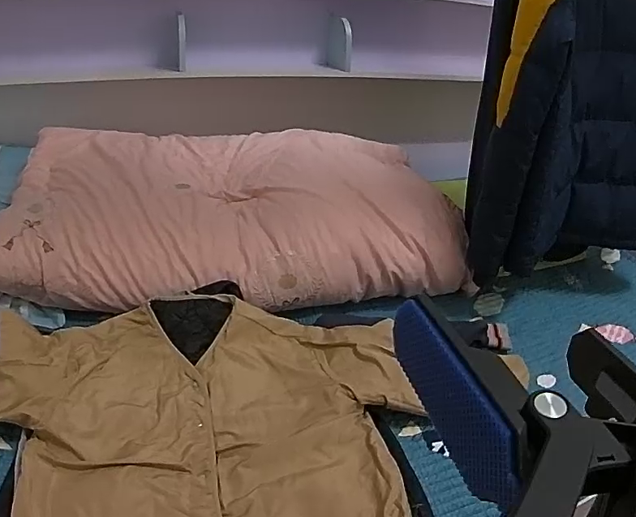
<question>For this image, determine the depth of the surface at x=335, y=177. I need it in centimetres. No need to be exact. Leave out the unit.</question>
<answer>99</answer>
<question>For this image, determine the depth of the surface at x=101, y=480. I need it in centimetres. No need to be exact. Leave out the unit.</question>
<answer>52</answer>
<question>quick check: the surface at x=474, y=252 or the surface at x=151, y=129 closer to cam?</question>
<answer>surface at x=474, y=252</answer>
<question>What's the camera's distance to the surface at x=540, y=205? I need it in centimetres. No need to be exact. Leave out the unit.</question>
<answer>83</answer>
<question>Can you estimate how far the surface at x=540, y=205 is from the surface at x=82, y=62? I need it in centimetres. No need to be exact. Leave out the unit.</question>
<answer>114</answer>
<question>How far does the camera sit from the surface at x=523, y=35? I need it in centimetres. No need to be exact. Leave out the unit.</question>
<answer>72</answer>
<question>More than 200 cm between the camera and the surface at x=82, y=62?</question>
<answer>no</answer>
